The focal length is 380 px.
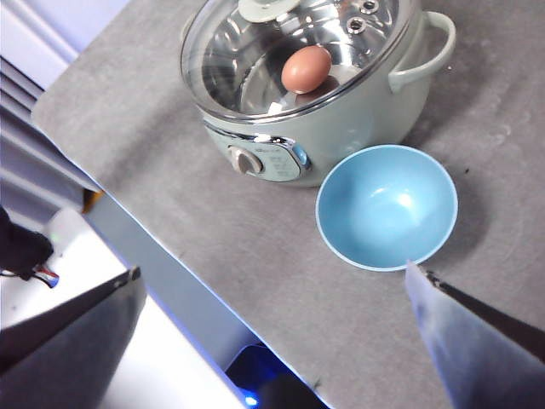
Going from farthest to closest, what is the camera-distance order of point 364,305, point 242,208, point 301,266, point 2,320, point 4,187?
1. point 4,187
2. point 2,320
3. point 242,208
4. point 301,266
5. point 364,305

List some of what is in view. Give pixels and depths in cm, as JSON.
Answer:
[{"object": "egg", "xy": [306, 69], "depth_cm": 40.4}, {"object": "plate", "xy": [387, 207], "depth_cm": 38.8}]

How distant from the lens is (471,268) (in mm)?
342

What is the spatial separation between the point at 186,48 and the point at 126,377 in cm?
36.6

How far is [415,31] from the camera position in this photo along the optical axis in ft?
1.046

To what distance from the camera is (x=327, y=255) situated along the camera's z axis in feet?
1.308

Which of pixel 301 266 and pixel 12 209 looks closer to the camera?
pixel 301 266

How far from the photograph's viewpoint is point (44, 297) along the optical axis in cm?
52.4

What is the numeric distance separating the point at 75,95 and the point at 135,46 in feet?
0.480

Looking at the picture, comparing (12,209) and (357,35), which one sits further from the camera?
(12,209)

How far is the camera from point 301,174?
0.375 meters

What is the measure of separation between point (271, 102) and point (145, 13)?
18.29 inches

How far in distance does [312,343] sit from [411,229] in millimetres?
144

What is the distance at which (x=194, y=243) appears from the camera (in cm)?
47.0

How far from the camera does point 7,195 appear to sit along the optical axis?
1.444 metres

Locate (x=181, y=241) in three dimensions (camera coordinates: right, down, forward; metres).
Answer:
(-0.121, 0.048, 0.478)

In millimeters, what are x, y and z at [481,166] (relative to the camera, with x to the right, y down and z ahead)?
(198, -36, 378)

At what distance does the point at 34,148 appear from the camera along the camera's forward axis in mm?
1447
